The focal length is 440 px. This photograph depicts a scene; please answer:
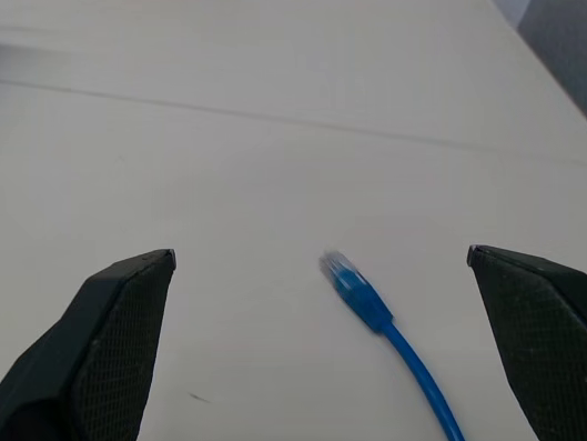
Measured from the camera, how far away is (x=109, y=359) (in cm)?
6.5

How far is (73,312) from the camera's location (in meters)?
0.07

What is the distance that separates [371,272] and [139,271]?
0.15 m

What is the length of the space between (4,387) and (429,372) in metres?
0.16

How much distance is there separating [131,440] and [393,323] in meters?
0.14

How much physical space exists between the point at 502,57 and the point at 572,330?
1.552 feet

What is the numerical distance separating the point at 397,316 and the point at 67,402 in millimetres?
164

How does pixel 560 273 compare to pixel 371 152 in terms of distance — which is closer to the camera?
pixel 560 273

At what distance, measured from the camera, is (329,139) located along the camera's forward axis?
0.30 metres

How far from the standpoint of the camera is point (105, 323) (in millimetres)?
65

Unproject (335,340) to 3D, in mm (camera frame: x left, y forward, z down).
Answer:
(-18, 186, 51)

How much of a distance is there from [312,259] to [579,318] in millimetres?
153

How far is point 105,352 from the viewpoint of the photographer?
0.210ft

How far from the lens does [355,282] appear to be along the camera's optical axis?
0.20 meters

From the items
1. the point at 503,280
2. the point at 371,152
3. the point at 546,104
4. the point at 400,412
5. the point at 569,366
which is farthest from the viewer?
the point at 546,104

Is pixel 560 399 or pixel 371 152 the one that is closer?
pixel 560 399

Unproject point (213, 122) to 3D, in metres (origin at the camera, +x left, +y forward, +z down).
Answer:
(0.054, 0.295, -0.065)

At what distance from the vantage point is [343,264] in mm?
212

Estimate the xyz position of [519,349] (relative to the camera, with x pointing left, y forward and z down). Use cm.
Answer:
(-4.2, 8.3, 2.4)

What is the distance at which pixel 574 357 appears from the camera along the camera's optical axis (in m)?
0.07

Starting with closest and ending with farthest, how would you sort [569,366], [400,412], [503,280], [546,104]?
[569,366] < [503,280] < [400,412] < [546,104]

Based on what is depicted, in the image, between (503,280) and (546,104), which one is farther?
(546,104)

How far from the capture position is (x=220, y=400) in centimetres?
14.2
